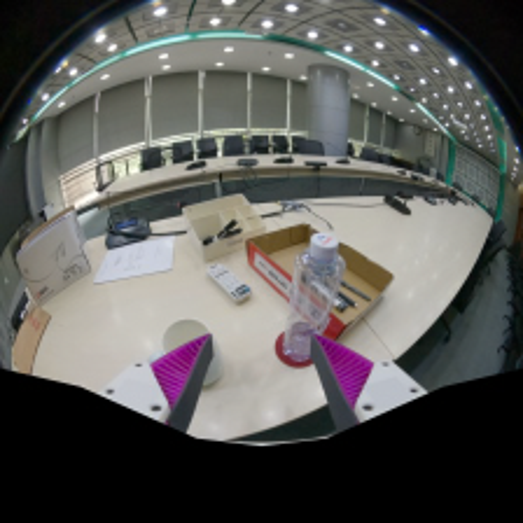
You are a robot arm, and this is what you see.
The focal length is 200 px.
Should the camera swing right or left to bring the white ceramic mug toward the centre of the view?
left

Suppose the white ceramic mug moved straight down the image without any sideways drift. Would it end up in the right half of the frame?
no

